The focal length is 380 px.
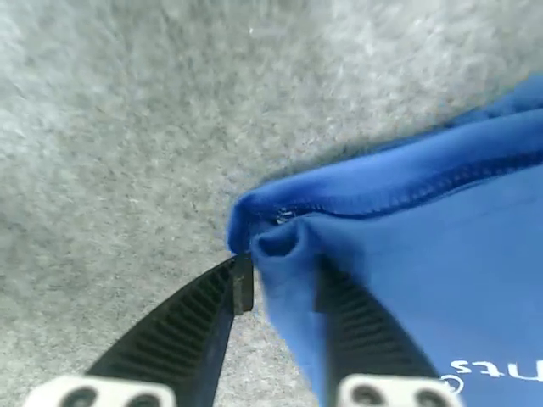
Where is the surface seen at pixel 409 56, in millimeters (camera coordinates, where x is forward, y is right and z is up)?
(108, 36, 42)

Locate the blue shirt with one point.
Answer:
[441,255]

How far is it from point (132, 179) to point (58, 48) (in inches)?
1.77

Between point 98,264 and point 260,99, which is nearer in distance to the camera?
point 260,99

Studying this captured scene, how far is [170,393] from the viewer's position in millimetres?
73

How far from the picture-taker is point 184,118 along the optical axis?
4.78 inches

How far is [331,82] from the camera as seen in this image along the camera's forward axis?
4.44 inches

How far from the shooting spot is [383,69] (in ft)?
0.361

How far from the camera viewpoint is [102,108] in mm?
121

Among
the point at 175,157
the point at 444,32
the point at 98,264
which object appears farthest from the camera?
the point at 98,264

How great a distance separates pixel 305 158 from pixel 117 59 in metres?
0.064

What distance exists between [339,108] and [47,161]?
0.100 metres

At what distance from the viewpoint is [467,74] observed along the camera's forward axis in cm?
11.0

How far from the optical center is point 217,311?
0.338ft

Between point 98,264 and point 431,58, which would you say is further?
point 98,264

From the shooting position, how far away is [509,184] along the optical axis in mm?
116

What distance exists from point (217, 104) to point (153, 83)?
20 mm

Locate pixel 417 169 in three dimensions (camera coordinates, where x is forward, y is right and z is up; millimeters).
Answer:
(116, 42, 11)
